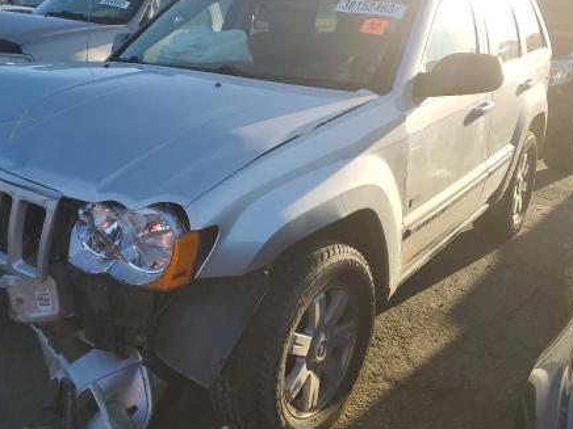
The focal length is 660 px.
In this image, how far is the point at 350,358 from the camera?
9.47 ft

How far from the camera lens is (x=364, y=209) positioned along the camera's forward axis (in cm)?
268

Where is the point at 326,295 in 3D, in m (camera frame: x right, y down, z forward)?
(0.16, 0.32, 2.66)

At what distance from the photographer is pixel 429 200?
333cm

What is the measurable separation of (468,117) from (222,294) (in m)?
2.04

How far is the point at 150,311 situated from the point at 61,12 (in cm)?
616

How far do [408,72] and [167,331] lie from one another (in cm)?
168

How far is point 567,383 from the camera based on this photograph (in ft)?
5.51

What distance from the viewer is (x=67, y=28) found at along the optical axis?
21.0ft

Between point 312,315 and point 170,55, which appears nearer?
point 312,315

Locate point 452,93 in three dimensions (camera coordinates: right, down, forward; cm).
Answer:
(75, -55, 304)

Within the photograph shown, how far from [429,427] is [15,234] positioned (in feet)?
6.23

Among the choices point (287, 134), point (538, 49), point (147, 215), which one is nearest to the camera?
point (147, 215)

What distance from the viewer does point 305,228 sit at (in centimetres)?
232

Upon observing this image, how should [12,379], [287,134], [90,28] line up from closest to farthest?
[287,134] < [12,379] < [90,28]

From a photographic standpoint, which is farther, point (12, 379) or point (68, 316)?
point (12, 379)

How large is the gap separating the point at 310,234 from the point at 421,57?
1247 mm

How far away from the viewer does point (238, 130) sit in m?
2.41

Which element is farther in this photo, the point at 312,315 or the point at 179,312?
the point at 312,315

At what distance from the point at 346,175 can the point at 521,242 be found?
3200 mm

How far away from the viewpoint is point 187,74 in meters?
3.22

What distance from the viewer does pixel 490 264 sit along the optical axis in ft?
15.6

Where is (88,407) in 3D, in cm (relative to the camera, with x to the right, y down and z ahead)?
(-71, 69, 233)
